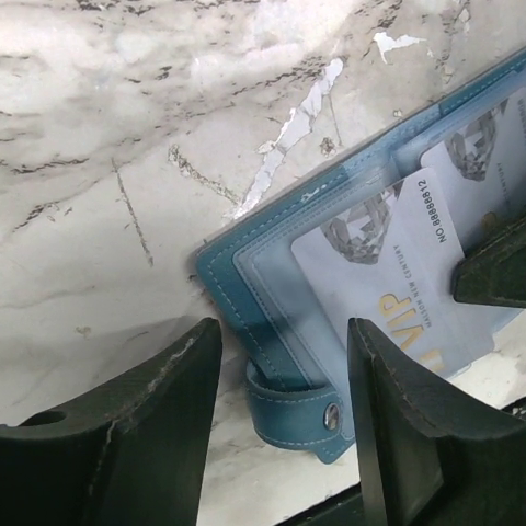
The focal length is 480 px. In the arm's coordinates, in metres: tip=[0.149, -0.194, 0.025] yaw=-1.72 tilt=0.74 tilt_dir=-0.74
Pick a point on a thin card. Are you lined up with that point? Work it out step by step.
Thin card: pixel (487, 159)
Spot straight below the gripper: (272, 316)
Error right in the image ≈ 0.087 m
Error up in the image ≈ 0.049 m
Image right, in the arm's axes = (cos(yaw), sin(yaw)) = (cos(-1.72), sin(-1.72)) = (-0.149, -0.989)
Image up, in the arm's axes = (-sin(yaw), cos(yaw)) = (0.989, -0.149)
Move = error right × image right + error up × image up = 0.087 × (-0.149, -0.989) + 0.049 × (0.989, -0.149) = (0.035, -0.093) m
Target = tip + move = (0.149, -0.194) + (0.035, -0.093) = (0.184, -0.287) m
Length of the move = √(0.035² + (-0.093)²) = 0.099 m
Lined up (within 0.02 m)? 0.099 ≥ 0.02, so no
